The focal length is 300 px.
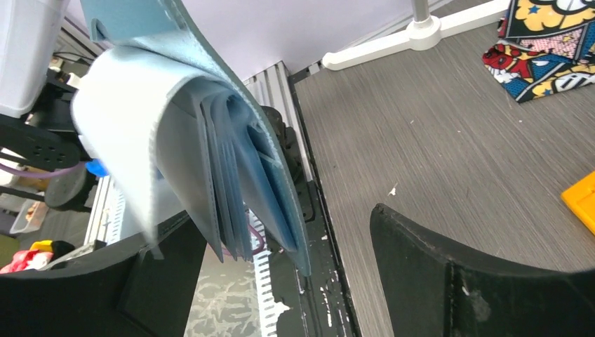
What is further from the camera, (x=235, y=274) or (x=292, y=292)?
(x=235, y=274)

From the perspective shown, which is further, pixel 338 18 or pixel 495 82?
pixel 338 18

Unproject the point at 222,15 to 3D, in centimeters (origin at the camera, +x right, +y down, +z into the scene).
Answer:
(-14.2, -31.1, 59.8)

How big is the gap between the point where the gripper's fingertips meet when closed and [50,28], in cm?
28.3

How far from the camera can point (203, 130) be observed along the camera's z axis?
9.0 cm

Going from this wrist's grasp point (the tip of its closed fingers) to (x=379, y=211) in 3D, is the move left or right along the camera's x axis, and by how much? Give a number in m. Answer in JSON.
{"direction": "right", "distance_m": 0.041}

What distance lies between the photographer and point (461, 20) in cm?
49.8

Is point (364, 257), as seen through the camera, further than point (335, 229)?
No

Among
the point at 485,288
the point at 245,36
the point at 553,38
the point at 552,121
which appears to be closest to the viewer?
the point at 485,288

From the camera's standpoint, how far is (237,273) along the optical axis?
19.01 inches

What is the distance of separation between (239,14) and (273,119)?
12.17 inches

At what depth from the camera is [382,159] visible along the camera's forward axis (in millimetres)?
464

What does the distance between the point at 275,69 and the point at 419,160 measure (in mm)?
408

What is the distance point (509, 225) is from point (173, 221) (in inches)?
14.89

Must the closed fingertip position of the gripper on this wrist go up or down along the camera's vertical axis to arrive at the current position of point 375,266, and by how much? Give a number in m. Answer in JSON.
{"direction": "down", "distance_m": 0.105}

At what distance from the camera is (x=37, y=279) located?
0.050 meters

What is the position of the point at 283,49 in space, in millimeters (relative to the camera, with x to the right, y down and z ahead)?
(-22, -276, 682)

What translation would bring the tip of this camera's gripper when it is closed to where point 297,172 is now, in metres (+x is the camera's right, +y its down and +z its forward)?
(0.010, -0.018, 0.358)

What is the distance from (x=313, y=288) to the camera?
0.416 metres

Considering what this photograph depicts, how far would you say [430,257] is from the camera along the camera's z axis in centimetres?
8.4

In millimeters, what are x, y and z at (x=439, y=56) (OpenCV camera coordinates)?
(245, -194, 506)

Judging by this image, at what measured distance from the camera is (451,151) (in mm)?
420

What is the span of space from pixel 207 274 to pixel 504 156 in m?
0.474

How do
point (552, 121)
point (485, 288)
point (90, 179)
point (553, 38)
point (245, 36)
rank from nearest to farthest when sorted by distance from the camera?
point (485, 288) → point (552, 121) → point (553, 38) → point (245, 36) → point (90, 179)

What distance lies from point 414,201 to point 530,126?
0.174 metres

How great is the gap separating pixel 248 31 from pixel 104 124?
2.011ft

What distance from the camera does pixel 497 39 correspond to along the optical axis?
469 mm
